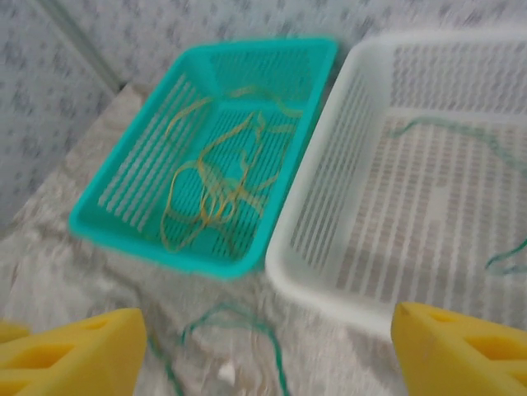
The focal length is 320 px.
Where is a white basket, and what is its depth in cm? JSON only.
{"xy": [325, 276], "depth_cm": 35.2}
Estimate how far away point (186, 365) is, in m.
0.359
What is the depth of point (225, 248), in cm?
41.9
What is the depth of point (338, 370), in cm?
31.4
